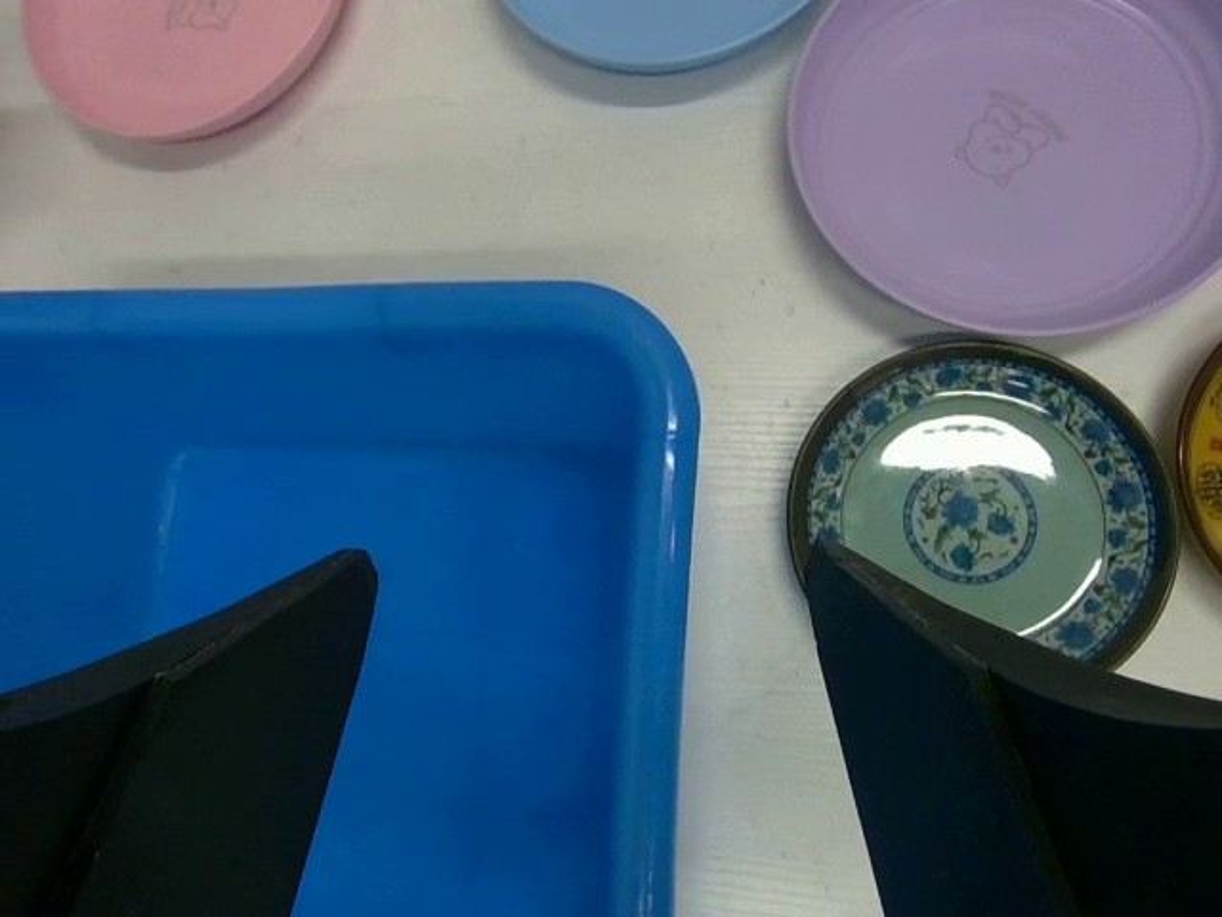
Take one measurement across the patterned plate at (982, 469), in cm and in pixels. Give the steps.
Real size: about 14.5 cm
Opposite edges: (812, 431), (1176, 541)
Apparent size = sqrt((1176 - 812)^2 + (541 - 431)^2) = 380 px
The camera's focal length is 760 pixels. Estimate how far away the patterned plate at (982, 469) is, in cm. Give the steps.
Distance from the camera = focal length * real size / apparent size = 760 * 14.5 / 380 = 29.0 cm
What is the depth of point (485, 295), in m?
0.239
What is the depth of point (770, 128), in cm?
36.2
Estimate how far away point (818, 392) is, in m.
0.338
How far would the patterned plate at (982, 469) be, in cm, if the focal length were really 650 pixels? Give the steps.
Distance from the camera = focal length * real size / apparent size = 650 * 14.5 / 380 = 24.8 cm
